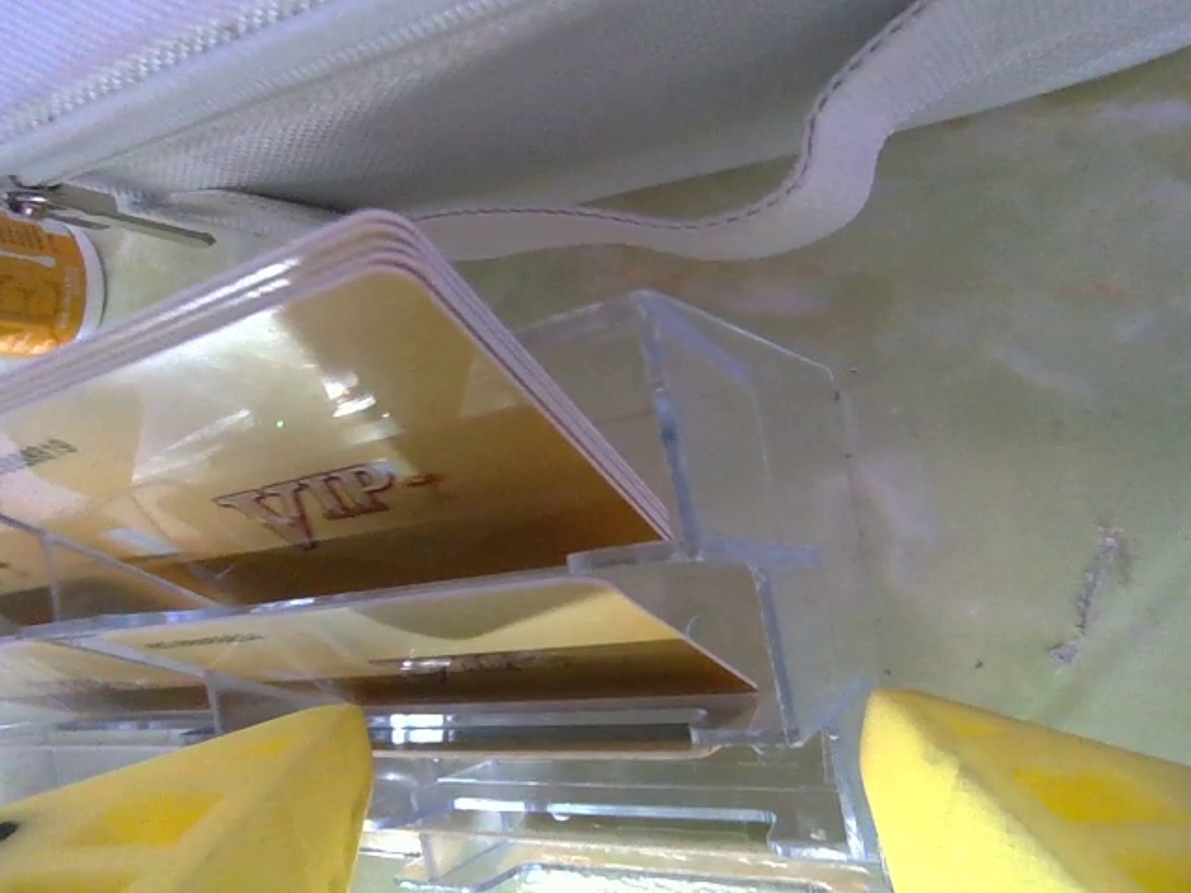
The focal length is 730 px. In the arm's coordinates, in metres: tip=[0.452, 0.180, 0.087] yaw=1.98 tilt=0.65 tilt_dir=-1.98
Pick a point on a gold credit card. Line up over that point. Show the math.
Gold credit card: at (328, 423)
Spot straight below the gripper: (636, 715)
Gap right in the image ≈ -0.016 m
Gap up in the image ≈ 0.039 m
Image right, in the arm's axes = (cos(yaw), sin(yaw)) = (cos(1.98), sin(1.98)) = (-0.398, 0.917)
Image up, in the arm's axes = (-sin(yaw), cos(yaw)) = (-0.917, -0.398)
Move = gap right × image right + gap up × image up = -0.016 × (-0.398, 0.917) + 0.039 × (-0.917, -0.398) = (-0.029, -0.030) m
New position = tip + move = (0.452, 0.180) + (-0.029, -0.030) = (0.423, 0.150) m
Distance to move = √((-0.029)² + (-0.030)²) = 0.042 m
Lined up before moving (within 0.02 m)? 0.042 ≥ 0.02, so no
